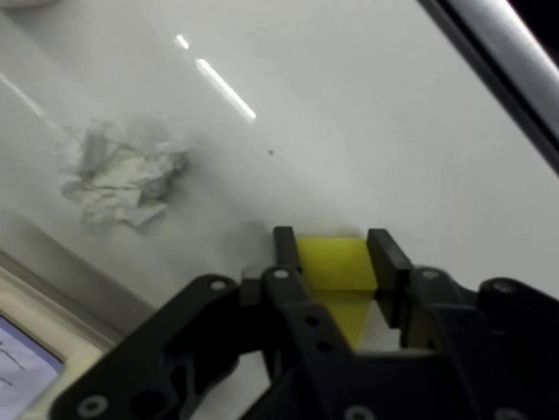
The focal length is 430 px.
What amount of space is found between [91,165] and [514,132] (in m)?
0.161

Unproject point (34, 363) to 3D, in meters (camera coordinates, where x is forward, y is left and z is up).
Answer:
(0.200, 0.119, -0.075)

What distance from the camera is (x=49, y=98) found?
6.68 inches

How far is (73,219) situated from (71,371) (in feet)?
0.262

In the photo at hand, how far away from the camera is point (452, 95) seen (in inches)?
6.63

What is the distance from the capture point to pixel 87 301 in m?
0.198

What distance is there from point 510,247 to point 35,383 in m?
0.229

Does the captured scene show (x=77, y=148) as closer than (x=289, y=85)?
Yes

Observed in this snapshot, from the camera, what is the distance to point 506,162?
0.176 metres

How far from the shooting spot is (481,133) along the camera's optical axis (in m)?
0.173

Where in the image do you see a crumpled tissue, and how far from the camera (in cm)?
(123, 181), 16.0 cm

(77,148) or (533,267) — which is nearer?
(77,148)

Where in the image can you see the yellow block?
[336,262]

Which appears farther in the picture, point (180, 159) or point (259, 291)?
point (180, 159)

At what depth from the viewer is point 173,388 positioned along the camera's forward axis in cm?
8.4

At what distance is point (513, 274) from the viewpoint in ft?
0.629

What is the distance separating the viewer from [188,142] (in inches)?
6.88

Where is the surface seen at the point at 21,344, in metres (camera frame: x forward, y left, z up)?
(0.197, 0.124, -0.064)

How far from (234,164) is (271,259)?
1.81 inches
